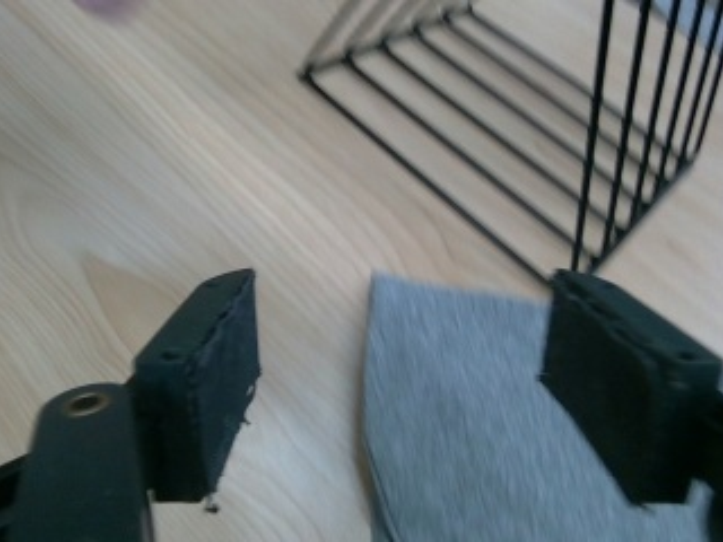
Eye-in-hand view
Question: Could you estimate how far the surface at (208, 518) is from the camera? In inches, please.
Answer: It's roughly 6.1 inches from the lens.

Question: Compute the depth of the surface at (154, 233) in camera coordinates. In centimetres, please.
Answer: Maybe 20.8 centimetres.

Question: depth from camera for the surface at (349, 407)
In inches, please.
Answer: Roughly 7.2 inches from the viewpoint.

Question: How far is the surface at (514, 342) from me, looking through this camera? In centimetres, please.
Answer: It's 20.6 centimetres away.

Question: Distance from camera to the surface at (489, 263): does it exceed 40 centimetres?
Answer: no

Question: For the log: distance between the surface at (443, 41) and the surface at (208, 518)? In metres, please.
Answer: Best guess: 0.311 metres.

